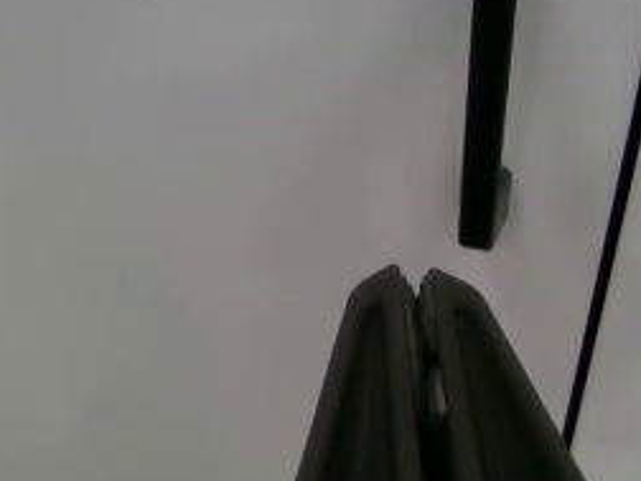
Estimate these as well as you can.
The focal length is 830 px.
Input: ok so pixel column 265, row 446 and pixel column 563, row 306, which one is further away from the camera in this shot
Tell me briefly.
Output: pixel column 265, row 446
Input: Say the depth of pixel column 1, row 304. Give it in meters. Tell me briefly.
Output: Looks like 0.352 meters.
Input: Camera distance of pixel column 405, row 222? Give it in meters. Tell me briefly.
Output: I'd say 0.255 meters.
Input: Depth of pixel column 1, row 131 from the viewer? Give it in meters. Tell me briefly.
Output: 0.287 meters, roughly.
